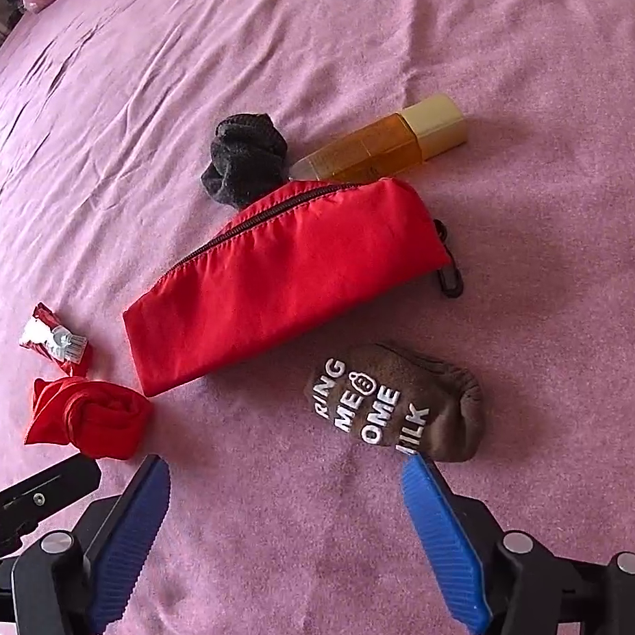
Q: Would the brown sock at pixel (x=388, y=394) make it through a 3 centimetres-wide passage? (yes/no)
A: No.
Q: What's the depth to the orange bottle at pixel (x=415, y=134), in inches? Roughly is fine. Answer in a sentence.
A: From the viewpoint of this photo, the orange bottle at pixel (x=415, y=134) is 9 inches away.
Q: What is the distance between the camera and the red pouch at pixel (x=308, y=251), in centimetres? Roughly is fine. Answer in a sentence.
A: Looking through the camera, the red pouch at pixel (x=308, y=251) is about 22 centimetres away.
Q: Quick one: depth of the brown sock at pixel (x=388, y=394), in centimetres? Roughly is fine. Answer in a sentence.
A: From the lens, the brown sock at pixel (x=388, y=394) is about 20 centimetres away.
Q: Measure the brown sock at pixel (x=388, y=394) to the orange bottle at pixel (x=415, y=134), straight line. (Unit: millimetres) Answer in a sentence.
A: Measured in 3D, the distance from the brown sock at pixel (x=388, y=394) to the orange bottle at pixel (x=415, y=134) is 156 millimetres.
